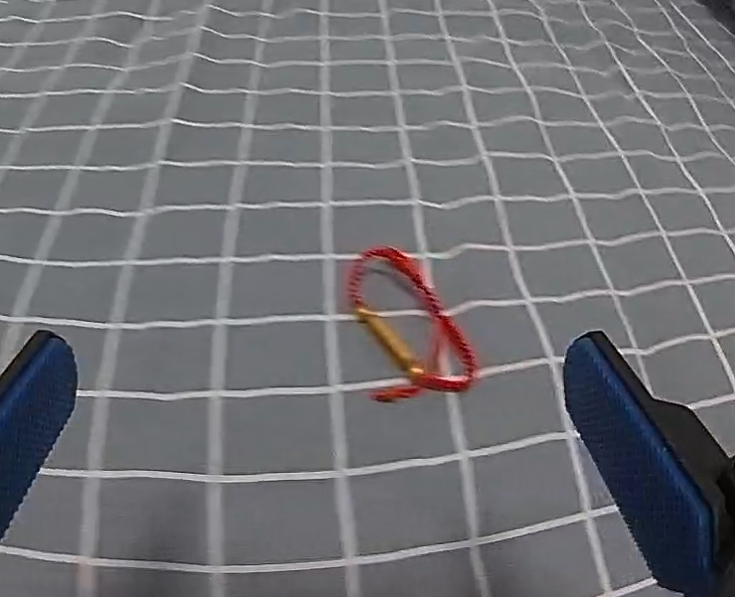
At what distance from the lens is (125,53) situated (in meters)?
0.399

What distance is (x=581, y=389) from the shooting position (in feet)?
0.379

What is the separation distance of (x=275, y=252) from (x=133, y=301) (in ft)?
0.244

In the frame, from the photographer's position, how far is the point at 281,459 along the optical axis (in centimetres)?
23.8

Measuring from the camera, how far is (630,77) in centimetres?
44.0

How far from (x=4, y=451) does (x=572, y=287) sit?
0.276 metres

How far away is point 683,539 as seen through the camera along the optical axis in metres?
0.073

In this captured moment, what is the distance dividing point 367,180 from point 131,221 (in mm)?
133

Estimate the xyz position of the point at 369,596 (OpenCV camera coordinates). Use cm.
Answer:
(0.3, 11.4, 21.2)

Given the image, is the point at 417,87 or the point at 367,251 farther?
the point at 417,87

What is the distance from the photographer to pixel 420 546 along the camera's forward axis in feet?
0.735

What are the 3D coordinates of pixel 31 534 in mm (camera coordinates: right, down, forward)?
(-126, 99, 201)

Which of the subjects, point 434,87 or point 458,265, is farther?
point 434,87

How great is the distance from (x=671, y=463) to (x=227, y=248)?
0.252 metres

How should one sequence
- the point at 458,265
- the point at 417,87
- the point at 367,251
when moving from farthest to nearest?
the point at 417,87 > the point at 458,265 > the point at 367,251

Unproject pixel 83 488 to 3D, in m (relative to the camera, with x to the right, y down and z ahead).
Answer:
(-0.109, 0.080, 0.217)

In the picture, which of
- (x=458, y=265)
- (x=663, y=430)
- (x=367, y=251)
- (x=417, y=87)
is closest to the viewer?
(x=663, y=430)

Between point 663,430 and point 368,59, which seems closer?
point 663,430

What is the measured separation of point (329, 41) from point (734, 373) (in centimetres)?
36.1

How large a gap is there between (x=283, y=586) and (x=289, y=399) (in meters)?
0.079

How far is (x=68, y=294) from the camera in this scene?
0.271m

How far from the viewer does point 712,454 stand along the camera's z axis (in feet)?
0.264

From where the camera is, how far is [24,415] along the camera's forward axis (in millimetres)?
90
